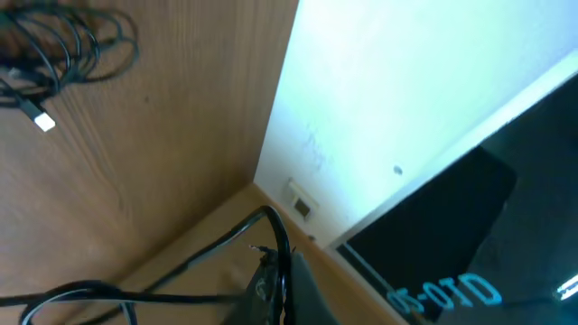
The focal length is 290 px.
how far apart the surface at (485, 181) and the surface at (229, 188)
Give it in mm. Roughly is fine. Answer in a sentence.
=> In the real scene, the surface at (485, 181) and the surface at (229, 188) are separated by 715 millimeters, point to point.
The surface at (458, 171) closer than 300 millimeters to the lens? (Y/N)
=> N.
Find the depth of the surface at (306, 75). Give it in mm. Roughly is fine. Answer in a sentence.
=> Measured from the camera, the surface at (306, 75) is 615 millimeters away.
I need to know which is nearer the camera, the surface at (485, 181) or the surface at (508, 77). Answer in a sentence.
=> Measured from the camera, the closer of the surface at (485, 181) and the surface at (508, 77) is the surface at (508, 77).
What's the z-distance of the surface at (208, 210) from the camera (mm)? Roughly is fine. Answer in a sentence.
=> In this image, the depth of the surface at (208, 210) is roughly 986 millimeters.
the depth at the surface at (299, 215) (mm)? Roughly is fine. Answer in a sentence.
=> Measured from the camera, the surface at (299, 215) is 1012 millimeters away.
